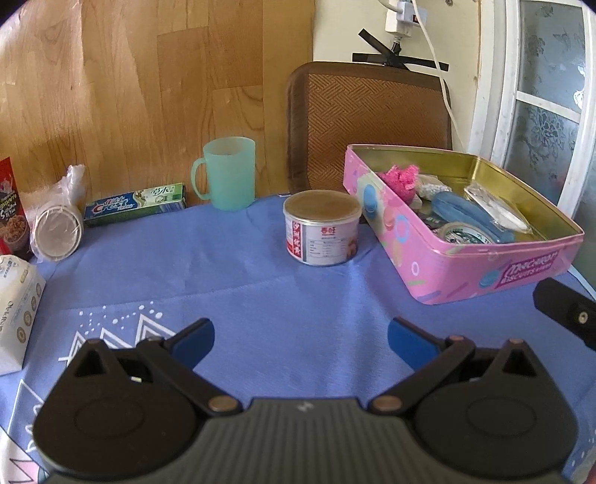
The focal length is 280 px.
Can you estimate how wide the labelled round can located at (322,227) actually is?
(1) 2.7 centimetres
(2) 4.5 centimetres
(3) 7.5 centimetres
(3)
Which is closer to the camera if you compare the mint green mug located at (227,173) and the pink biscuit tin located at (481,261)?
(1) the mint green mug
(2) the pink biscuit tin
(2)
What's the range from the camera to the fluffy pink cloth located at (401,179)?
(1) 32.8 centimetres
(2) 64.2 centimetres
(1)
If I'm looking through this camera, how far away is the labelled round can located at (322,227)?
(1) 100.9 centimetres
(2) 41.4 centimetres
(3) 26.5 centimetres
(4) 64.6 centimetres
(3)
Distance of the toothpaste box located at (136,204) from the lens?
(1) 39.2 centimetres
(2) 62.3 centimetres
(1)
